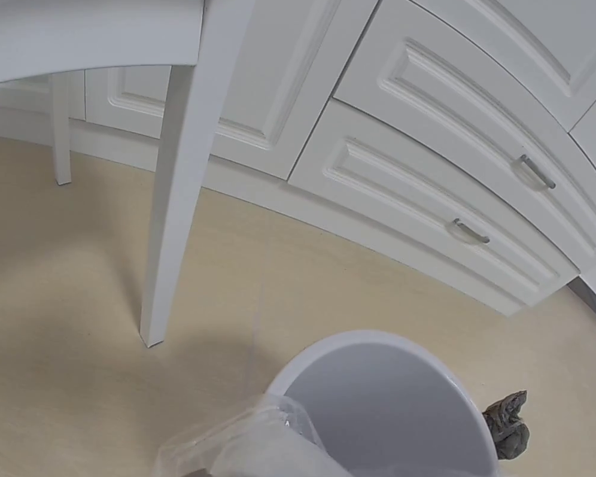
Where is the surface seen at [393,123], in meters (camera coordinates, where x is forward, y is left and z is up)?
(0.524, -0.160, 0.191)

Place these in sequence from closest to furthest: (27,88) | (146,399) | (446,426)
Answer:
1. (446,426)
2. (146,399)
3. (27,88)

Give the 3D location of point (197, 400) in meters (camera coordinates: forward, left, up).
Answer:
(0.343, 0.122, -0.203)

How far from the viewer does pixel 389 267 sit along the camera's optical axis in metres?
0.730

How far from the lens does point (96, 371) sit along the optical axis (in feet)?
0.995

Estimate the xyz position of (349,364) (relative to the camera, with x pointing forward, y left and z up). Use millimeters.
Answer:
(231, -43, -95)

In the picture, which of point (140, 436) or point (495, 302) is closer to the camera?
point (140, 436)

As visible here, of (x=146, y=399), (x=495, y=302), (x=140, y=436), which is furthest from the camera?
(x=495, y=302)

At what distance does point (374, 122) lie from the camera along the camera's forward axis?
527 millimetres

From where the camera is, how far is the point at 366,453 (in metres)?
0.282

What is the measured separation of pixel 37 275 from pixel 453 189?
0.734 meters

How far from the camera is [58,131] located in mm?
413

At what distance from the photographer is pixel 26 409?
0.753 feet

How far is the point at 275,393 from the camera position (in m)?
0.147

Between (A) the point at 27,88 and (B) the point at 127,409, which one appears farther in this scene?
(A) the point at 27,88

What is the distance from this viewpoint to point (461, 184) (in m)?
0.596

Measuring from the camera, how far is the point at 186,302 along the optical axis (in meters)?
0.434

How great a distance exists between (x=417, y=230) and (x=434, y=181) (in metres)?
0.121

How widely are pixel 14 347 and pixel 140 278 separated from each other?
20.8 centimetres

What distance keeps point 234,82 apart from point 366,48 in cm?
20.4

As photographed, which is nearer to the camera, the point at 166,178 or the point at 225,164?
the point at 166,178

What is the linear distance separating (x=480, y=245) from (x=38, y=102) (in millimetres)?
962

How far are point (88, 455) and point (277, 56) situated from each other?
1.956ft
